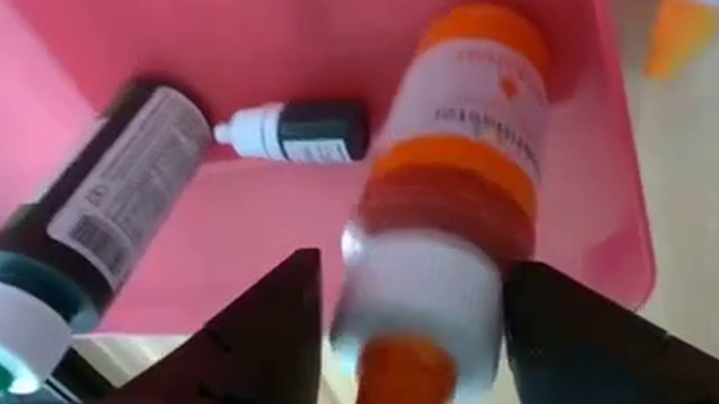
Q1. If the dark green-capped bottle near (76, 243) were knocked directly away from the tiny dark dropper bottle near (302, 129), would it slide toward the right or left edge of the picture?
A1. left

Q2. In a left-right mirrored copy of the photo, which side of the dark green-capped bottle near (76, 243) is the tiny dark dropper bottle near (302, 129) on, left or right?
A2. left

